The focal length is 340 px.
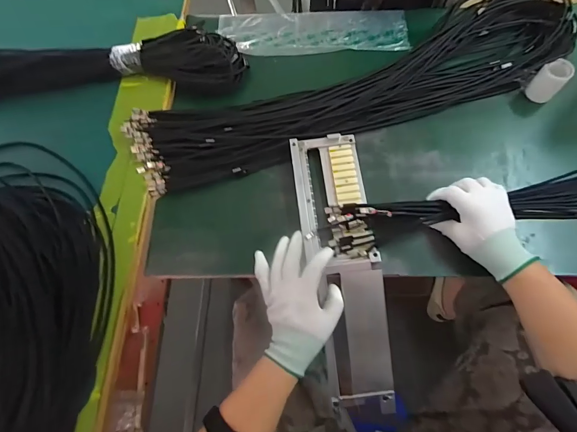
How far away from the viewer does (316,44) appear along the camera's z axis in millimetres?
607

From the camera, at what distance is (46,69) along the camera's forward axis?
608mm

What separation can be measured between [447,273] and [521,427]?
19.8 centimetres

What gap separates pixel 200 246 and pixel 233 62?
12.79 inches

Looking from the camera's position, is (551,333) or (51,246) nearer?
(551,333)

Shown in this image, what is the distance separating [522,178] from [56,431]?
0.685 metres

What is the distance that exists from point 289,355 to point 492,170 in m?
0.395

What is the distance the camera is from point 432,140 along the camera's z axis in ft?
1.746

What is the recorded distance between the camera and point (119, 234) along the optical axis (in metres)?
0.478

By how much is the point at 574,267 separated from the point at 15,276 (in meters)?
0.789

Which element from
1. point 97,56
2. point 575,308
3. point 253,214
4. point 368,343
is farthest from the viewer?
point 97,56

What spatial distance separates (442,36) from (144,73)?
498mm

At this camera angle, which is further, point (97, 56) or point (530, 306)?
point (97, 56)

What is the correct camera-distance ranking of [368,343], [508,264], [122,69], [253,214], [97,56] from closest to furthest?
[508,264] → [368,343] → [253,214] → [122,69] → [97,56]

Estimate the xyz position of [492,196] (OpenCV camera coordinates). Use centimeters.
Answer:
(26.5, -2.5, 43.7)

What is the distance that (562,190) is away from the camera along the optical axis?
474 mm

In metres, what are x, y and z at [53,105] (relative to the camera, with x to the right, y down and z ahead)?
(-0.431, -0.202, 0.629)

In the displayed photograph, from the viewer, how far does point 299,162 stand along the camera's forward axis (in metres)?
0.506

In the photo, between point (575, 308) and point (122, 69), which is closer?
point (575, 308)

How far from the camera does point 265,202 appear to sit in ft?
1.697

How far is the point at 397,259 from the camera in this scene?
47.0 centimetres

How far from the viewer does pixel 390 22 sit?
626 mm

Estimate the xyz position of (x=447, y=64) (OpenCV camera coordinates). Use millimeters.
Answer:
(262, -249, 561)
